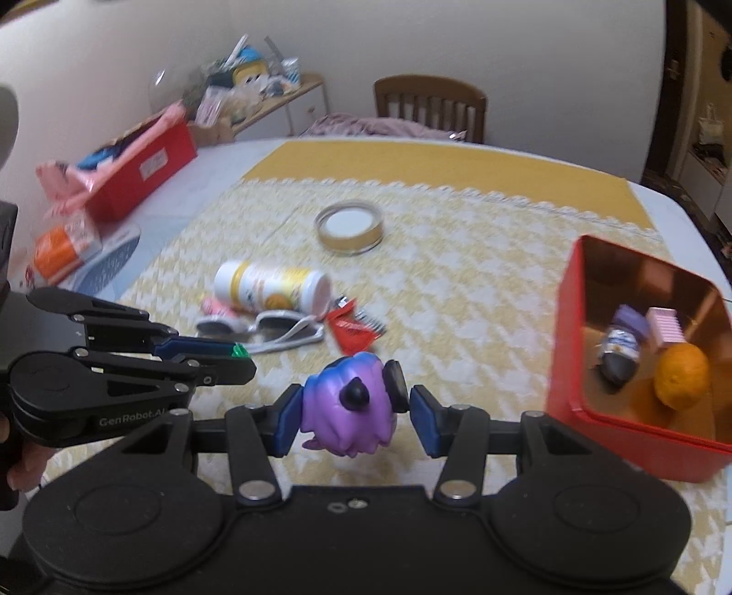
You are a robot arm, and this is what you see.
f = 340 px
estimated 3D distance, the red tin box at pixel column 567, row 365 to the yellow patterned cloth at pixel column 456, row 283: 146 millimetres.
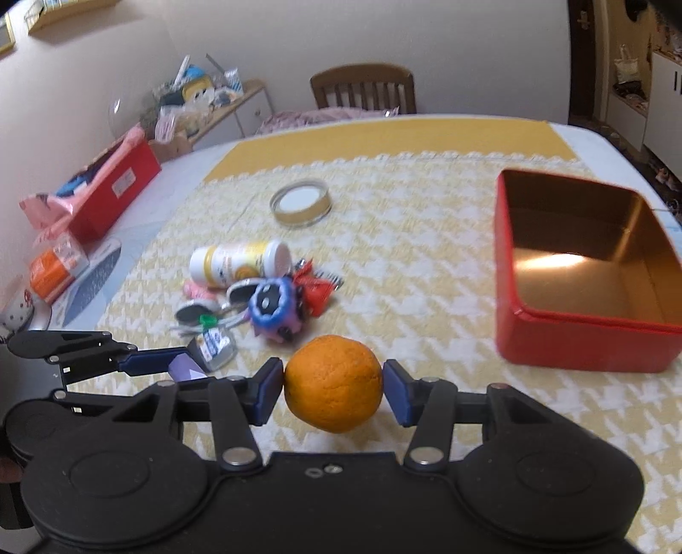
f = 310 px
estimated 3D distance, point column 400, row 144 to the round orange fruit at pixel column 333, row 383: 452 millimetres.
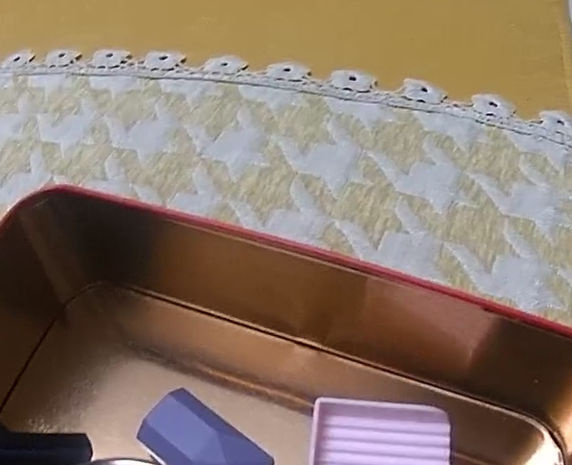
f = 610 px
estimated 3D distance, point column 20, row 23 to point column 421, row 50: 271 millimetres.
